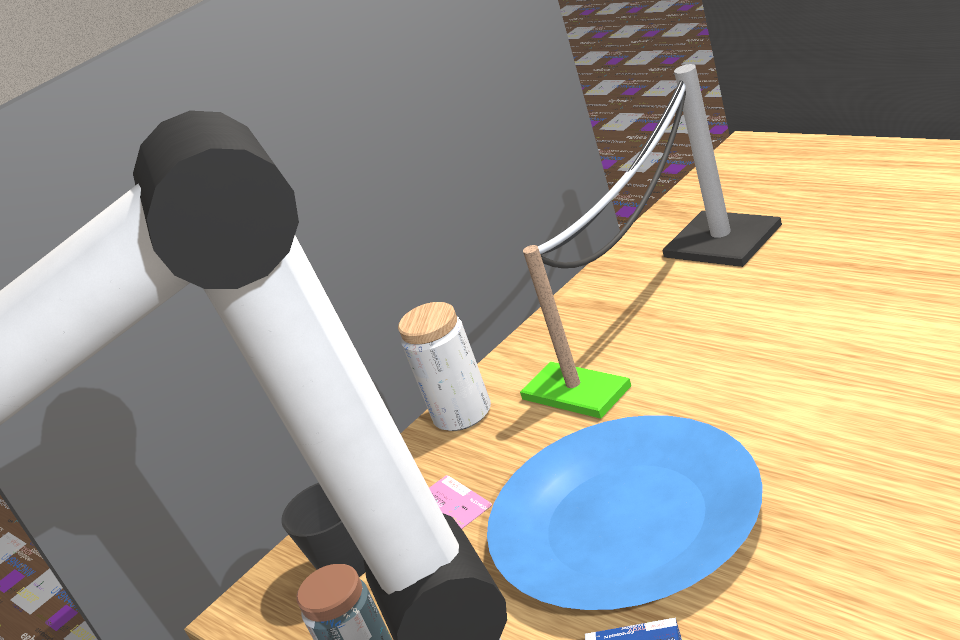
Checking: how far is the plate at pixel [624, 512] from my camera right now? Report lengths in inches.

The plate at pixel [624, 512] sits about 43.2 inches away.

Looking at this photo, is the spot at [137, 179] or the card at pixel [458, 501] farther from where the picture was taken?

That's the card at pixel [458, 501].

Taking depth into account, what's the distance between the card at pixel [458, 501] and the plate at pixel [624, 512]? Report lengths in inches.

Somewhere around 7.5 inches.

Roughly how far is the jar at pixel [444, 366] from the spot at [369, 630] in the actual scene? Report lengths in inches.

About 13.9 inches.

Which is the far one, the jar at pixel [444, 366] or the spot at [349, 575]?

My answer is the jar at pixel [444, 366].

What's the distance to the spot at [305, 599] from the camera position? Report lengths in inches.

Looks like 38.2 inches.

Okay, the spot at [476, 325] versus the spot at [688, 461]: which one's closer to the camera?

The nearer one is the spot at [688, 461].

